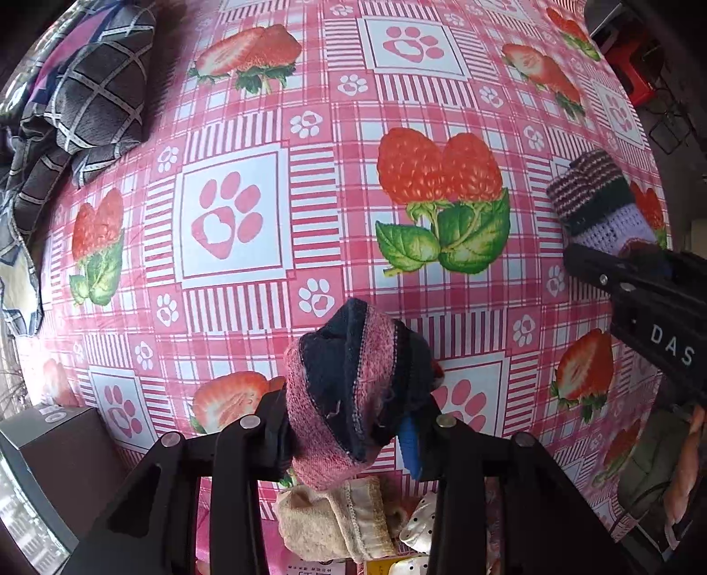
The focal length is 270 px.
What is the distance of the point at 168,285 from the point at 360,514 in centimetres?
17.2

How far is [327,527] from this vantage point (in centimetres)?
11.6

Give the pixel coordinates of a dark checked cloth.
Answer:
(89, 89)

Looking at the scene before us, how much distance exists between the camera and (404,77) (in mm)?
123

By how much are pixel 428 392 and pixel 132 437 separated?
0.23 m

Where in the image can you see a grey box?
(44,465)

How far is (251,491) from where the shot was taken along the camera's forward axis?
2.01 inches

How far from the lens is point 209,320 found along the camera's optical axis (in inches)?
5.41

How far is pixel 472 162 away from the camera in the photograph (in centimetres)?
12.9

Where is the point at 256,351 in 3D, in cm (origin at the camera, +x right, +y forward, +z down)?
(-4.8, 13.9, 2.7)

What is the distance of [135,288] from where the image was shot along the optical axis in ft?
0.44

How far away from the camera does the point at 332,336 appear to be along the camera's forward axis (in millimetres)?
90

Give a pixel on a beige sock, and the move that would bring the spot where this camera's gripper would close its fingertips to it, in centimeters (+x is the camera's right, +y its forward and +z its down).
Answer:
(336, 522), offset (-0.6, -1.4, 9.0)

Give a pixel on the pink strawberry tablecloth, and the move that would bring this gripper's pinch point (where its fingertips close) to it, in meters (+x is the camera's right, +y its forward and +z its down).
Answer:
(230, 212), offset (-0.062, 0.001, -0.083)

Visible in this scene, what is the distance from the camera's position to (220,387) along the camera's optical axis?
0.14 metres

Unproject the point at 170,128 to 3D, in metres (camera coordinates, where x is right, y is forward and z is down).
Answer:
(-0.118, 0.125, -0.117)

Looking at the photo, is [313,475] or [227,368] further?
[227,368]

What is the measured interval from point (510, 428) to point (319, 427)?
14.4 centimetres

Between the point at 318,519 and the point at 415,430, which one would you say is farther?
the point at 318,519

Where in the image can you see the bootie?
[592,195]

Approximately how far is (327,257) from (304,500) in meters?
0.14
